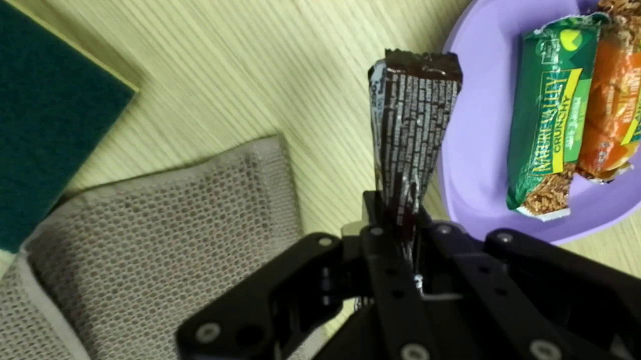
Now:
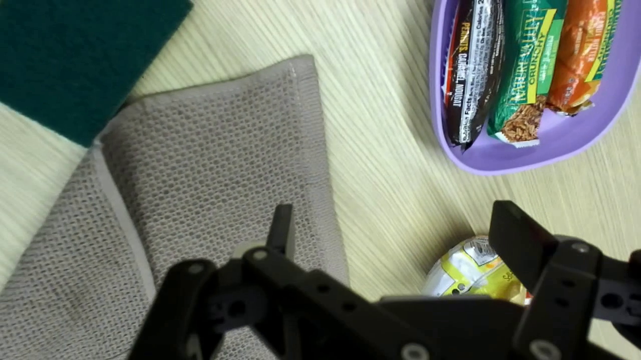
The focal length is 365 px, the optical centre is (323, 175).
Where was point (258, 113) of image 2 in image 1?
[218, 201]
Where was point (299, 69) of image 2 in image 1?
[264, 152]
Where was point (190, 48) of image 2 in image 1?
[137, 135]
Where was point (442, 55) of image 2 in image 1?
hidden
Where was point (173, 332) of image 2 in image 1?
on the gripper
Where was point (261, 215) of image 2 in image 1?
hidden
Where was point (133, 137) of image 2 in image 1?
[74, 234]
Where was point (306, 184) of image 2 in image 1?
hidden
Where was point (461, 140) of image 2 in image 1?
hidden
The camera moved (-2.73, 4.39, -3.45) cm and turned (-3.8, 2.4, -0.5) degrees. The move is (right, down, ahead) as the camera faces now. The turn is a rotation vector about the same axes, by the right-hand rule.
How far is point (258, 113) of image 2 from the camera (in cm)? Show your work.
Match in image 1: (218, 201)
Lens distortion: small
Without the rotation = (218, 201) rotated by (3.8, -2.4, 0.5) degrees = (201, 176)
Disparity in y = 176 - 113 = 63 px
Pixels from centre = 176 - 175 = 1 px
Depth = (focal length · move down - pixels from centre · move ahead) / disparity = (365 · 4.39 - 1 · (-3.45)) / 63 = (1602.35 - (-3.45)) / 63 = 1605.8 / 63 = 25.5 cm
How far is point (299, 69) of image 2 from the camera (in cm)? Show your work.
Match in image 1: (264, 152)
Lens distortion: small
Without the rotation = (264, 152) rotated by (3.8, -2.4, 0.5) degrees = (248, 127)
Disparity in y = 127 - 69 = 58 px
Pixels from centre = 127 - 175 = -48 px
Depth = (focal length · move down - pixels from centre · move ahead) / disparity = (365 · 4.39 - (-48) · (-3.45)) / 58 = (1602.35 - 165.6) / 58 = 1436.75 / 58 = 24.8 cm
